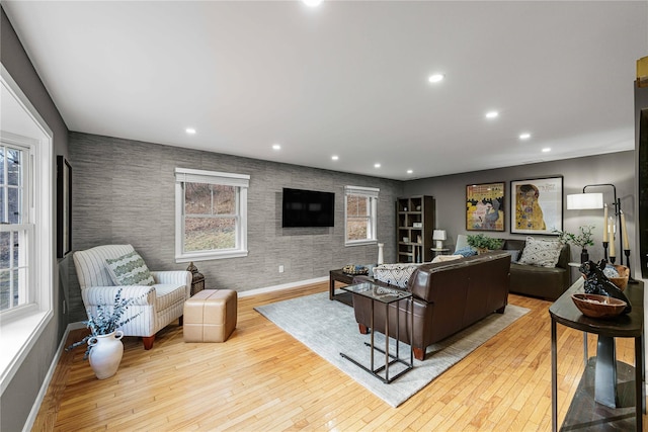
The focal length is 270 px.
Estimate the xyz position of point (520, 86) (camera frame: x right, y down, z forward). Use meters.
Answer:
(1.53, -1.01, 2.11)

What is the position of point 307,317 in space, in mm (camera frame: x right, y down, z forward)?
(-220, 1331, 3566)

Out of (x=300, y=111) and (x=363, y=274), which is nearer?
(x=300, y=111)

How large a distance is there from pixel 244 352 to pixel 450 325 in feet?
6.77

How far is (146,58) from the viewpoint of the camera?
68.6 inches

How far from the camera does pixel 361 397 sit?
79.0 inches

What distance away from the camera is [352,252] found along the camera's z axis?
6.16 m

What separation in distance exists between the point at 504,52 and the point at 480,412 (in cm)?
235

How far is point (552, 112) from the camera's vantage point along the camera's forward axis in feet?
8.63

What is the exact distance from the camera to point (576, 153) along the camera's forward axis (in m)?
4.27

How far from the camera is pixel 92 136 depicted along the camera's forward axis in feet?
11.0

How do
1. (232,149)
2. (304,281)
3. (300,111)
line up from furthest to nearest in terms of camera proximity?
(304,281) → (232,149) → (300,111)

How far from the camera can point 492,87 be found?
6.96 feet

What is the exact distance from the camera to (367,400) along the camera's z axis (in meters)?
1.97

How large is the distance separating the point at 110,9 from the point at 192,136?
7.17 ft

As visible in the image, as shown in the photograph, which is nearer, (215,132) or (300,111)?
(300,111)

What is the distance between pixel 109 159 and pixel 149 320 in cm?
214

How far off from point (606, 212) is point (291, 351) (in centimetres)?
498

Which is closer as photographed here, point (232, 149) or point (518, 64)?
point (518, 64)

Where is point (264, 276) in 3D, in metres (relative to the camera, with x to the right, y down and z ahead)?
(-1.04, 1.07, 4.78)

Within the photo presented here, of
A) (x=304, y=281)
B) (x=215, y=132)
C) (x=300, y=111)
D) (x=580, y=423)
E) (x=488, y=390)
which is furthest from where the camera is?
(x=304, y=281)

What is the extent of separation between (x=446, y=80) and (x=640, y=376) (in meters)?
1.97

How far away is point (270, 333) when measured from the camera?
3.11m
